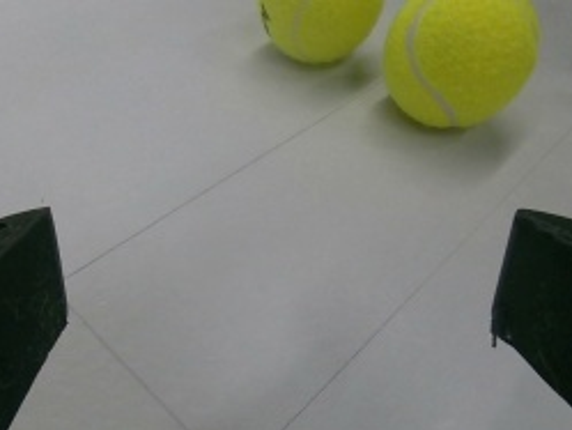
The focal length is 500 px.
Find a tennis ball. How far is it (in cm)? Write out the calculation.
Pixel: (462, 42)
Edges: (384, 64), (534, 64)
Span in the image = 534 - 384 = 150 px
Actual span ≈ 6.2 cm
Depth = focal length · actual span / span in the image = 500 · 6.2 / 150 = 20.7 cm
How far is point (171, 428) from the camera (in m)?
0.142
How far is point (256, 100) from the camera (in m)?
0.253
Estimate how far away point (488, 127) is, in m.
0.251
